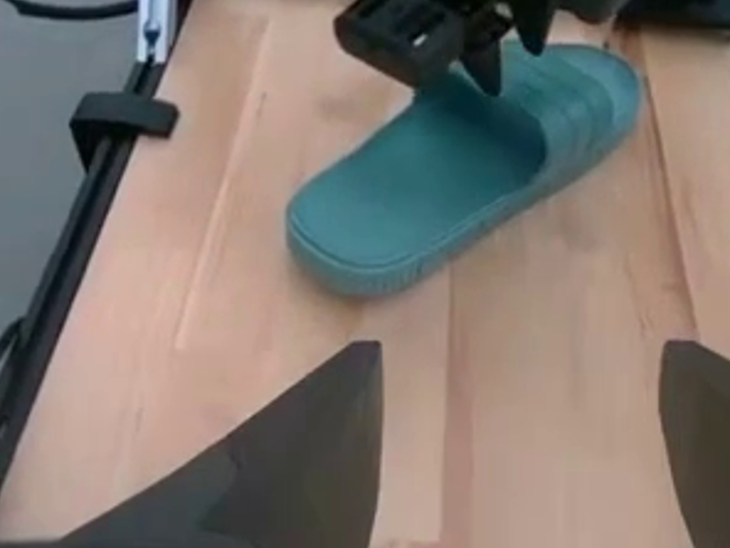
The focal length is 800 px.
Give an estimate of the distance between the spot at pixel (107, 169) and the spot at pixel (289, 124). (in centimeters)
11.3

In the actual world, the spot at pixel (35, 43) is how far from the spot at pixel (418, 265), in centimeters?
175.0

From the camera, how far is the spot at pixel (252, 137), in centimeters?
51.2

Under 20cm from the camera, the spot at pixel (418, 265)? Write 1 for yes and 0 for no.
0

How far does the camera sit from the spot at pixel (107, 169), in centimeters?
49.7

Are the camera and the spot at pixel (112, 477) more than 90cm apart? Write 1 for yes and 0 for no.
0

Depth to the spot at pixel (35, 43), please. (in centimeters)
190.1

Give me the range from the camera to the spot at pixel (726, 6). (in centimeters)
57.6

